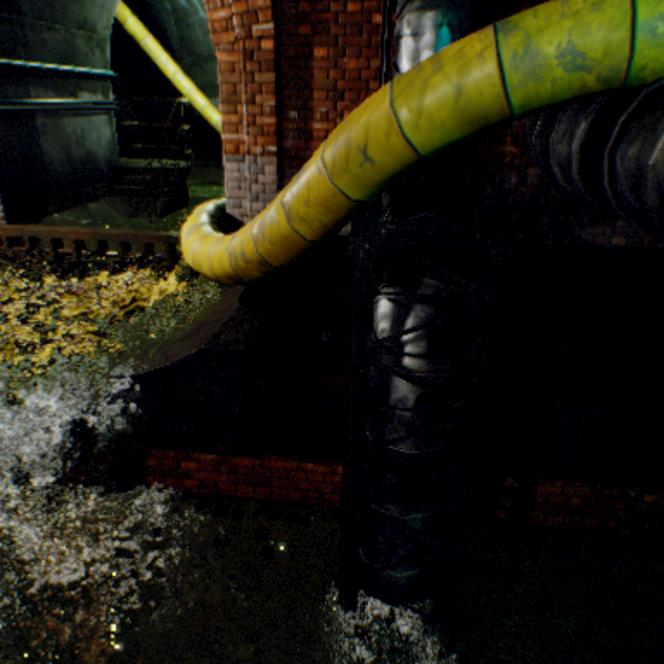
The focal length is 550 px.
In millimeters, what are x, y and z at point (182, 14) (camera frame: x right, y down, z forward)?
(-3707, -7737, 14465)

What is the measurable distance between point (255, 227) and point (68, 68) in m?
7.78

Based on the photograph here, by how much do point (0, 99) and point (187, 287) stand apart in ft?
13.5

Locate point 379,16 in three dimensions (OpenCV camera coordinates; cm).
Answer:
(44, -290, 545)

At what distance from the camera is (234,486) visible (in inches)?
191

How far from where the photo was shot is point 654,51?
2.33m

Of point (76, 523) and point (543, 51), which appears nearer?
point (543, 51)

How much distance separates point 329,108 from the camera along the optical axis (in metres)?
5.78

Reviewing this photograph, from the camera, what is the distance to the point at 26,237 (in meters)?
6.98

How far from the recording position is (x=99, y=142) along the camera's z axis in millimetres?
10927

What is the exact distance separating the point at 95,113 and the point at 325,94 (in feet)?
22.5

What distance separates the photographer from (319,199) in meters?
3.23

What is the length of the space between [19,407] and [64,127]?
6.60 m

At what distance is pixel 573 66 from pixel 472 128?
47 centimetres

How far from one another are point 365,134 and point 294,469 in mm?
2883

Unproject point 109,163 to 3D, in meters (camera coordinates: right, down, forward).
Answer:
(-4.42, -3.28, 11.33)

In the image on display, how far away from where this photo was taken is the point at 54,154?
31.3ft

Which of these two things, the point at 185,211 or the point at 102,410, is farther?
the point at 185,211

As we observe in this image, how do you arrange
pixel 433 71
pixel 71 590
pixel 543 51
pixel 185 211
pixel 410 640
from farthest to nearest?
1. pixel 185 211
2. pixel 71 590
3. pixel 410 640
4. pixel 433 71
5. pixel 543 51

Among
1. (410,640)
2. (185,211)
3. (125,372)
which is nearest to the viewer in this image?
(410,640)

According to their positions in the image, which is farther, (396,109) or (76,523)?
(76,523)

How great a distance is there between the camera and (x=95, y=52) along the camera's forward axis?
417 inches

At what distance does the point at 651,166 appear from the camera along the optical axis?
1.95 meters
